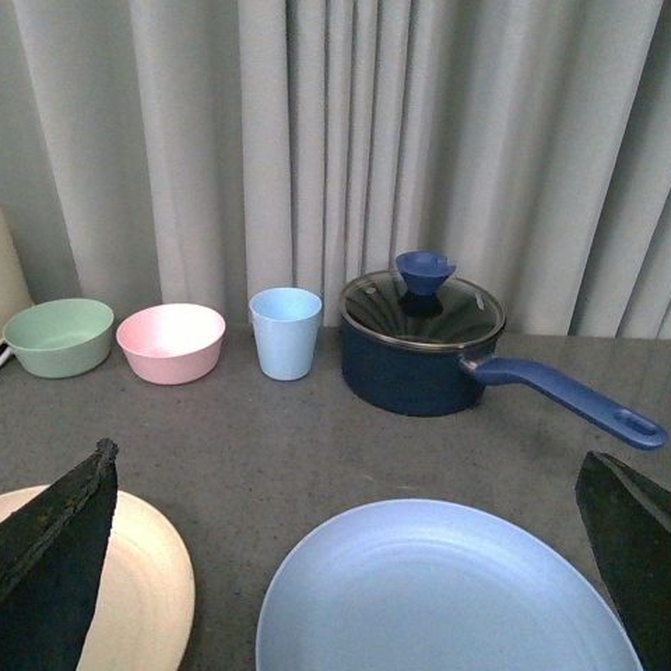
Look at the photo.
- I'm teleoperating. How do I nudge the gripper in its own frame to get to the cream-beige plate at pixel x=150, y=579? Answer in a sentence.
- In the gripper frame, the offset from the fingertips to the cream-beige plate at pixel x=150, y=579 is 10.8 cm left, 25.8 cm down and 16.9 cm forward.
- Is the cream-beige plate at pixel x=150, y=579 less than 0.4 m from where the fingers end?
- Yes
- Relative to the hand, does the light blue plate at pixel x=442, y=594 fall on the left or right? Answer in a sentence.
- For alignment with the light blue plate at pixel x=442, y=594, the direction of travel is right.
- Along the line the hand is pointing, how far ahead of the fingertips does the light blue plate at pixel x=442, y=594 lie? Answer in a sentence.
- The light blue plate at pixel x=442, y=594 lies ahead of the gripper tips, along the gripper axis, by 16.5 cm.
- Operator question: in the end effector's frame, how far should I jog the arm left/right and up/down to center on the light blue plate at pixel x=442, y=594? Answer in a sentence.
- To line the gripper up with the light blue plate at pixel x=442, y=594 in its own frame, it should move 9.1 cm right and 26.9 cm down.
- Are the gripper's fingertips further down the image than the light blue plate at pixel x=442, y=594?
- No.
